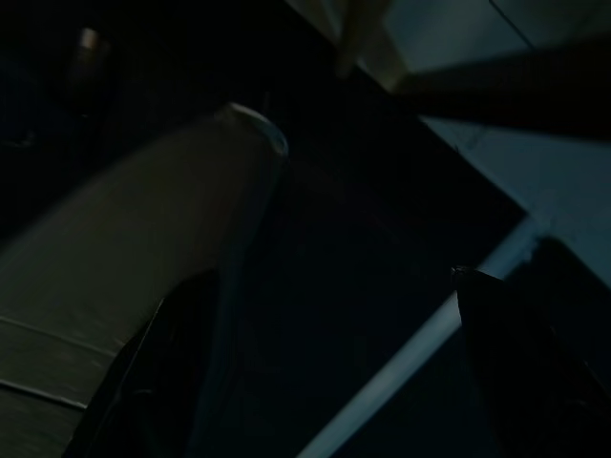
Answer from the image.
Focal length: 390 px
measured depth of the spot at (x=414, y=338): 70.9 cm.
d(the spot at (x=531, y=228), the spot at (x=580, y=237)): 10.2 cm.
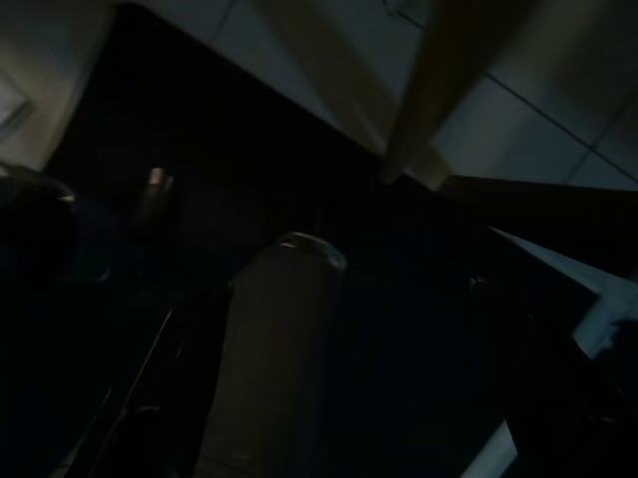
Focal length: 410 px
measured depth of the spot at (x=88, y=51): 57.9 cm.
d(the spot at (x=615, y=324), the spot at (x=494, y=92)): 39.9 cm.
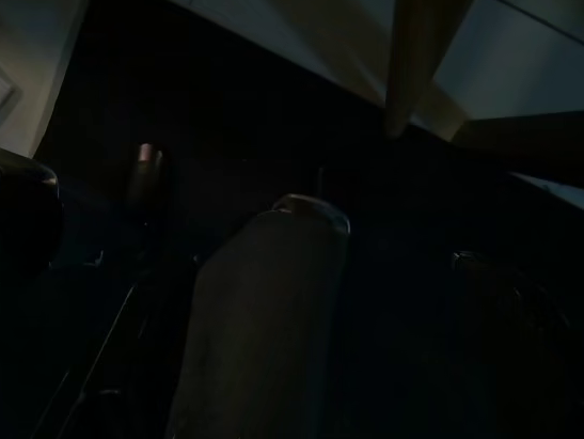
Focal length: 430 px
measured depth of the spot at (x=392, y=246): 59.6 cm.
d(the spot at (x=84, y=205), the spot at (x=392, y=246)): 38.6 cm.
